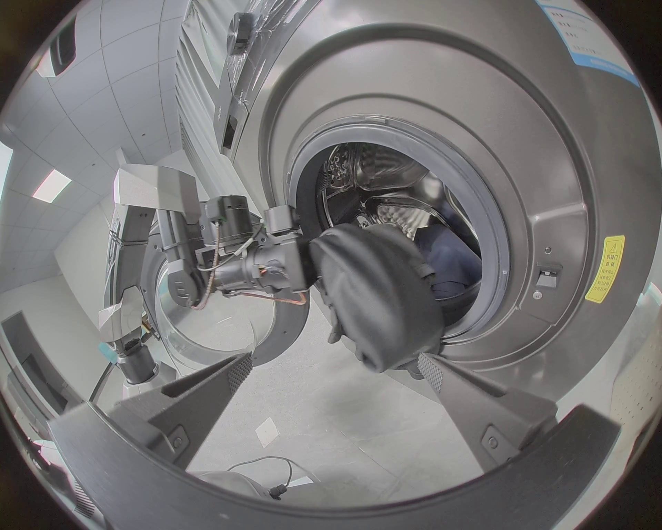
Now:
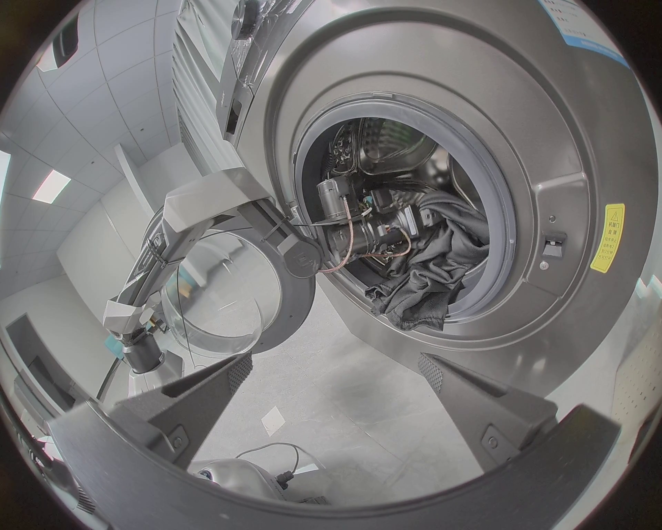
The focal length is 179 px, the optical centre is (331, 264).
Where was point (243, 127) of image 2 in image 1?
[239, 142]
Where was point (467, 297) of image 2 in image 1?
[458, 323]
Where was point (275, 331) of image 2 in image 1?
[269, 346]
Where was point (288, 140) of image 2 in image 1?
[282, 160]
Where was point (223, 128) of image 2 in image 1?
[219, 142]
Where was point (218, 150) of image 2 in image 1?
[217, 160]
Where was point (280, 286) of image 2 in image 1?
[274, 301]
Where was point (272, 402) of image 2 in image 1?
[266, 415]
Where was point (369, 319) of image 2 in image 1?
hidden
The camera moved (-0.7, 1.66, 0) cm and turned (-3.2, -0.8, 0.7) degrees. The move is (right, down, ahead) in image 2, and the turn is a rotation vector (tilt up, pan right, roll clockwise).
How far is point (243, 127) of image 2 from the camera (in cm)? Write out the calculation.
Match in image 1: (239, 142)
Lens distortion: too large to triangulate
Depth: about 26.0 cm
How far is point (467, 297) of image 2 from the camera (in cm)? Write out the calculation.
Match in image 1: (458, 323)
Lens distortion: too large to triangulate
Depth: about 18.0 cm
